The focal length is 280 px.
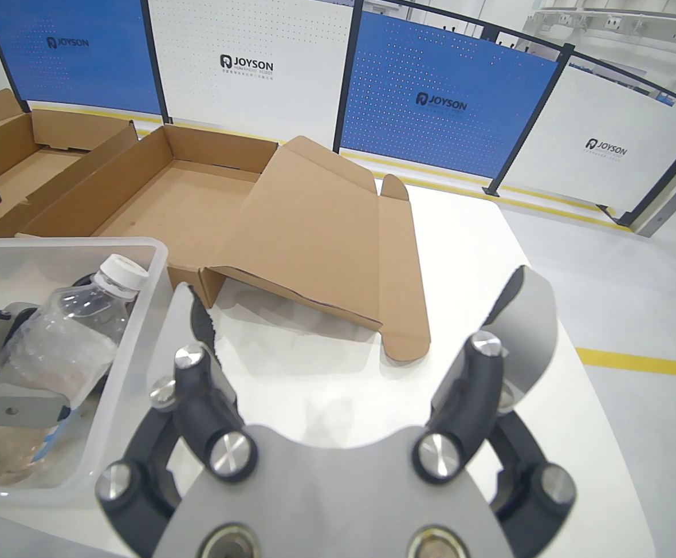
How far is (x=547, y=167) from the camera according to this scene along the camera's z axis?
2.151 m

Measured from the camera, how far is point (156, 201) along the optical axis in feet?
1.391

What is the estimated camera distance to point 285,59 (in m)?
1.860

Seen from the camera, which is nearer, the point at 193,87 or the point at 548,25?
the point at 193,87

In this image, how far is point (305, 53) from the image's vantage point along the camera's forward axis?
1.823m

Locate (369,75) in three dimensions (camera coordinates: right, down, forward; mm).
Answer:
(231, -1460, 1890)

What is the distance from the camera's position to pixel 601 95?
171.7cm

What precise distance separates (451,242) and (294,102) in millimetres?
2129

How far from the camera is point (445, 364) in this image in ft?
1.029

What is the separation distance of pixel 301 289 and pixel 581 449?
1.112ft

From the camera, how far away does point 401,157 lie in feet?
7.555

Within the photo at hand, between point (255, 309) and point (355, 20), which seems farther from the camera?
point (355, 20)

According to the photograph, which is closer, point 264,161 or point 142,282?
point 142,282

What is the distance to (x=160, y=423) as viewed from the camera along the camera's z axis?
0.251ft

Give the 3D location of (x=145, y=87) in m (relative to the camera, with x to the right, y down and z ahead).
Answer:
(-1.554, -1.536, 2.059)

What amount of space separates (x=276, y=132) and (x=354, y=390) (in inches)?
95.81

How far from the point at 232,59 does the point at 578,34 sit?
302.9cm

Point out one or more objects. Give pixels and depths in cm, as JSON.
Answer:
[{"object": "table", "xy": [479, 265], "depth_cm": 43.9}]
